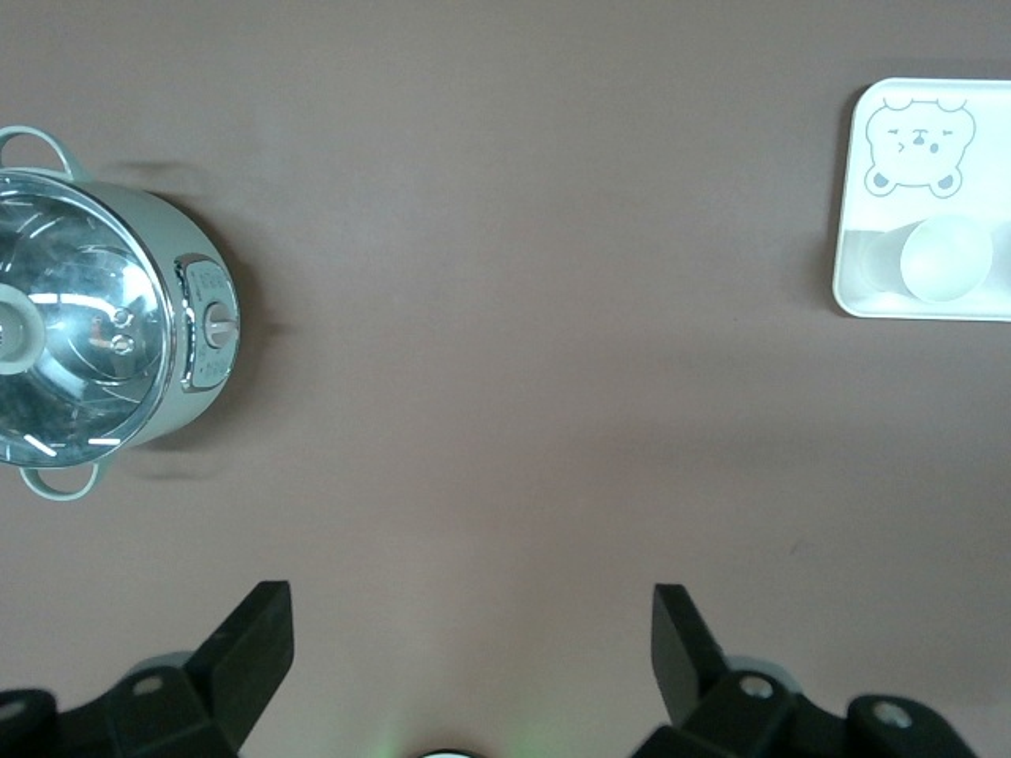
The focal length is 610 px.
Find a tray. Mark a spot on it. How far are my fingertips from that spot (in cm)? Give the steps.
Where the fingertips would meet: pixel (472, 617), depth ≈ 16.4 cm
Tray: pixel (980, 157), depth ≈ 58.4 cm
Forward = object depth - fingertip depth = 58.4 - 16.4 = 42.0 cm
Right of the fingertips ≈ 46.2 cm
Down from the fingertips ≈ -28.2 cm
Distance = √(forward² + right² + down²) = √(42.0² + 46.2² + (-28.2)²) = 68.5 cm
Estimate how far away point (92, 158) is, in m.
0.597
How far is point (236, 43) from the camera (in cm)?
57.6
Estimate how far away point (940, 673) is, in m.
0.681
